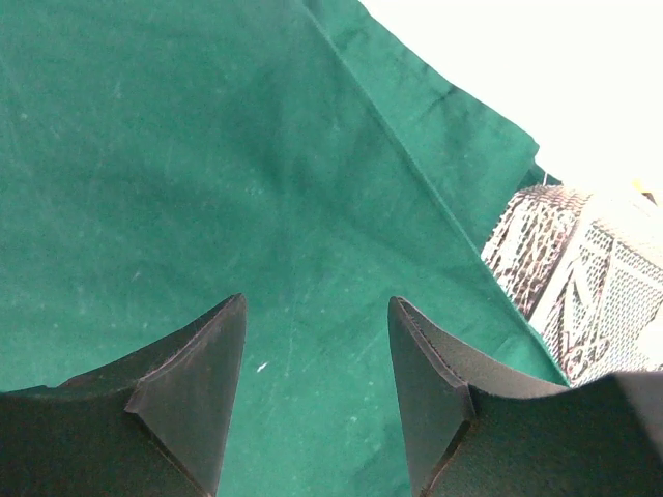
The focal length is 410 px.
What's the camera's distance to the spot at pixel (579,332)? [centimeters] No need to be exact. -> 35 cm
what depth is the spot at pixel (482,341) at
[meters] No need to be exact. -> 0.22 m
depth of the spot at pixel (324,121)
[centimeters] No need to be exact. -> 20 cm
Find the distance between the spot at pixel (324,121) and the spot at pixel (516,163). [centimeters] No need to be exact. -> 12 cm
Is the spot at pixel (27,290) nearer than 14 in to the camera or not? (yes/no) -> yes
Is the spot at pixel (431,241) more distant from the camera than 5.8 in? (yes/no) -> yes
